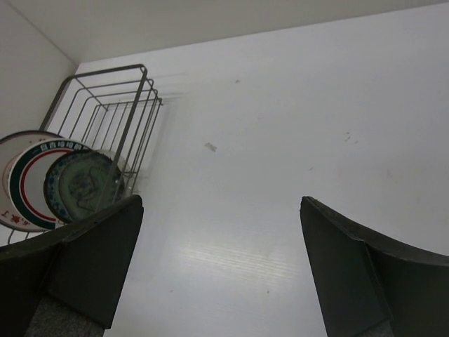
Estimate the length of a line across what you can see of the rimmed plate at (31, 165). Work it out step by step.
Real size ≈ 15.6 cm
Edge pixels: (28, 220), (57, 139)
Size in the image = sqrt((57 - 28)^2 + (220 - 139)^2) = 86 px
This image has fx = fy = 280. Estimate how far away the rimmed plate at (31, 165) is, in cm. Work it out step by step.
Distance from the camera = focal length * real size / size in the image = 280 * 15.6 / 86 = 50.8 cm
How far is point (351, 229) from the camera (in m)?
0.094
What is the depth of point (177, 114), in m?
0.639
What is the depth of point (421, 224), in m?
0.383
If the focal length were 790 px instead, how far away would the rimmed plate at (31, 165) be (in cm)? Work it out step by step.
Distance from the camera = focal length * real size / size in the image = 790 * 15.6 / 86 = 143.3 cm
